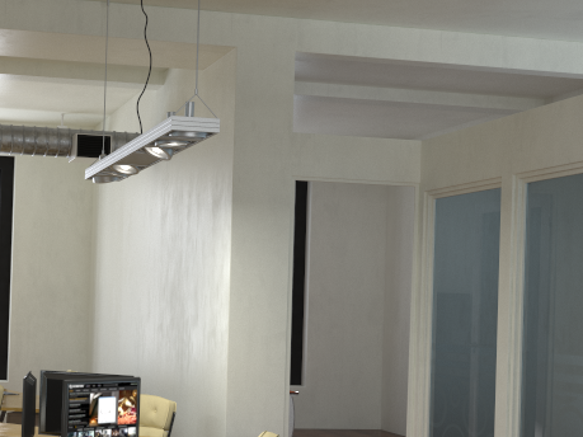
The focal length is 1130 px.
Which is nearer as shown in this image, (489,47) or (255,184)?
(255,184)

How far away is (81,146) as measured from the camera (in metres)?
12.2

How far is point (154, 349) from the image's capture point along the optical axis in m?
12.4

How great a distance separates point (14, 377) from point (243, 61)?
776 centimetres

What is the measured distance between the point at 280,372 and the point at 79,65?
4386 mm

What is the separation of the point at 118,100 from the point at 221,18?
465 centimetres

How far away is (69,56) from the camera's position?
10469mm

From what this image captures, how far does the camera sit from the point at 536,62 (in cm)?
1113

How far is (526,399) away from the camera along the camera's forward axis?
8.94 m

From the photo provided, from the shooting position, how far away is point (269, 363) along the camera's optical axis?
32.9 ft

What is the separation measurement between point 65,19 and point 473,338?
14.3 feet

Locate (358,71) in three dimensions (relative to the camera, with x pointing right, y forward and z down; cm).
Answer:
(69, 1265, -158)

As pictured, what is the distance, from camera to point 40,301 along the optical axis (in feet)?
52.9

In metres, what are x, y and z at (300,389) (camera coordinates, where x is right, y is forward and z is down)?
(0.12, 17.46, 2.63)

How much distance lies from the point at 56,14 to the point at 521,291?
4434 millimetres

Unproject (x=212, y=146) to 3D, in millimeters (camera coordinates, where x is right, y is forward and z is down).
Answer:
(-749, 10664, -673)

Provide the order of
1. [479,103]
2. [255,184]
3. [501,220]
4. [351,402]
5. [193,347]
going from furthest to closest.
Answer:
[351,402] > [479,103] > [193,347] > [255,184] > [501,220]

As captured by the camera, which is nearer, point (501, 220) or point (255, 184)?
point (501, 220)

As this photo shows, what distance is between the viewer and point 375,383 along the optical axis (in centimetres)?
1790

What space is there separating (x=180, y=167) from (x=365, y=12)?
8.79ft

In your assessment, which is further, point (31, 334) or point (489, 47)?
point (31, 334)

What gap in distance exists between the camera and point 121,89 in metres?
13.7

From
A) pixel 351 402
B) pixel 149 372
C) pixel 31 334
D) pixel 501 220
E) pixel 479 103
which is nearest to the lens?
pixel 501 220
